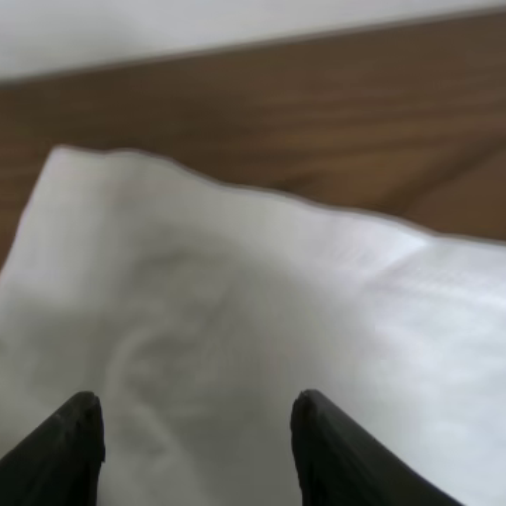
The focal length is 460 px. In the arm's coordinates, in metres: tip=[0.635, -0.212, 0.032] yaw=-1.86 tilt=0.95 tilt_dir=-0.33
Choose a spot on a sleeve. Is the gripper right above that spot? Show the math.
Sleeve: pixel (118, 211)
Spot straight below the gripper: (188, 430)
Gap right in the image ≈ -0.024 m
Gap up in the image ≈ 0.066 m
Image right, in the arm's axes = (cos(yaw), sin(yaw)) = (cos(-1.86), sin(-1.86)) = (-0.285, -0.958)
Image up, in the arm's axes = (-sin(yaw), cos(yaw)) = (0.958, -0.285)
Move = gap right × image right + gap up × image up = -0.024 × (-0.285, -0.958) + 0.066 × (0.958, -0.285) = (0.070, 0.004) m
New position = tip + move = (0.635, -0.212) + (0.070, 0.004) = (0.705, -0.208) m
Length of the move = √(0.070² + 0.004²) = 0.070 m
Lined up (within 0.02 m)? 0.070 ≥ 0.02, so no
